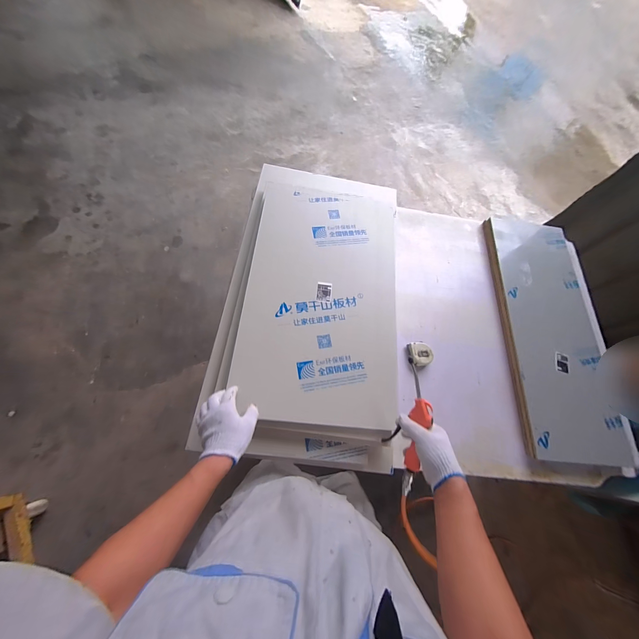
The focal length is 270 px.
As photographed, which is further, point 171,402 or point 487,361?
point 171,402

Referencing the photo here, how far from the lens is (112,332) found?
1.45 m

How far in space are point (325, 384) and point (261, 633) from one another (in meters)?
0.45

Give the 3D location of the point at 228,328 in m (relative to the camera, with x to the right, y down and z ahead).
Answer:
(-0.241, 0.025, 0.715)

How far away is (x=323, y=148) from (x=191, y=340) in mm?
1691

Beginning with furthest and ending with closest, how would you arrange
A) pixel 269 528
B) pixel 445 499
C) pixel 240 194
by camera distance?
pixel 240 194 → pixel 445 499 → pixel 269 528

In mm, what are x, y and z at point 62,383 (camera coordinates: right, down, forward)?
(-1262, 314, 1325)

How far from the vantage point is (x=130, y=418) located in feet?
4.31

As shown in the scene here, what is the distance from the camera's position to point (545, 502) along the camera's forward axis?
121.2cm

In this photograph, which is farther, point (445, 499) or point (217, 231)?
point (217, 231)

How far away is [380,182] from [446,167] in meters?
0.51

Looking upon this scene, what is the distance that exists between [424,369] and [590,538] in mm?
1205

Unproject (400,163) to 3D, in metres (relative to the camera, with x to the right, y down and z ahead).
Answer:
(0.611, -1.181, 2.046)

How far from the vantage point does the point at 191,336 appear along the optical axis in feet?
4.81

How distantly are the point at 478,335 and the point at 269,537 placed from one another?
2.481 feet

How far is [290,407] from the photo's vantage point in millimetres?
602

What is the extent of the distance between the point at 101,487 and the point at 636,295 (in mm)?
2418

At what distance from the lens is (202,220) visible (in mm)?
1739

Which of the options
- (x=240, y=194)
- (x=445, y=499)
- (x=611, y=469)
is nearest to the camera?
(x=445, y=499)

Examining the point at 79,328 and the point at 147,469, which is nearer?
the point at 147,469

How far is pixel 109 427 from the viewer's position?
1287 millimetres

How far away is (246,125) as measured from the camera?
2.06 metres

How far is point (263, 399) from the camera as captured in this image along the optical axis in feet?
1.97
